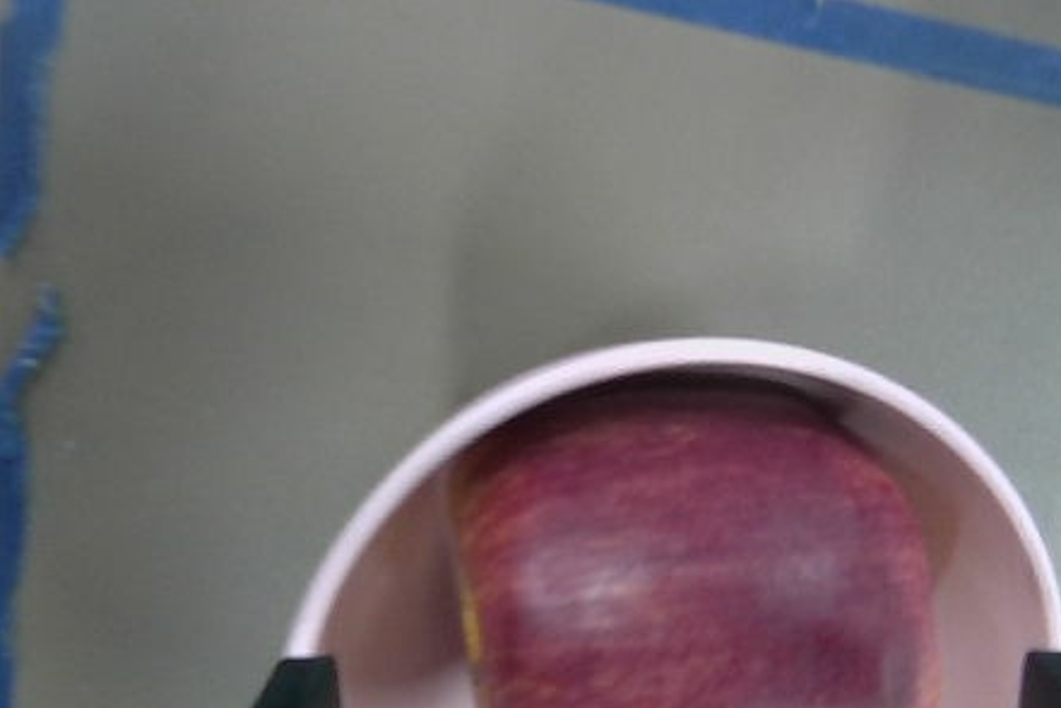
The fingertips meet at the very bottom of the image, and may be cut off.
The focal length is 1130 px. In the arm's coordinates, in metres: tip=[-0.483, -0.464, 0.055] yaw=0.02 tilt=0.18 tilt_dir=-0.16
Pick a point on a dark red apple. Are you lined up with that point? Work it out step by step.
Dark red apple: at (696, 665)
Going straight down, the gripper lands at: (675, 690)
Offset right in the picture: about 0.002 m
Offset up in the picture: about 0.006 m
Picture right, in the arm's axes = (cos(yaw), sin(yaw)) = (cos(0.02), sin(0.02)) = (1.000, 0.020)
Picture up, in the arm's axes = (-sin(yaw), cos(yaw)) = (-0.020, 1.000)
Move = offset right * picture right + offset up * picture up = 0.002 * (1.000, 0.020) + 0.006 * (-0.020, 1.000) = (0.002, 0.006) m
New position = tip + move = (-0.483, -0.464) + (0.002, 0.006) = (-0.481, -0.458) m
Distance to move = sqrt(0.002^2 + 0.006^2) = 0.006 m
Lined up (within 0.02 m)? 0.006 < 0.02, so yes
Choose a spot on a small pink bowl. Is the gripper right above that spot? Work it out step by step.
Small pink bowl: at (386, 569)
Going straight down, the gripper lands at: (675, 690)
Offset right in the picture: about -0.040 m
Offset up in the picture: about 0.013 m
Picture right, in the arm's axes = (cos(yaw), sin(yaw)) = (cos(0.02), sin(0.02)) = (1.000, 0.020)
Picture up, in the arm's axes = (-sin(yaw), cos(yaw)) = (-0.020, 1.000)
Move = offset right * picture right + offset up * picture up = -0.040 * (1.000, 0.020) + 0.013 * (-0.020, 1.000) = (-0.040, 0.012) m
New position = tip + move = (-0.483, -0.464) + (-0.040, 0.012) = (-0.523, -0.452) m
Distance to move = sqrt((-0.040)^2 + 0.012^2) = 0.042 m
Lined up (within 0.02 m)? 0.042 >= 0.02, so no
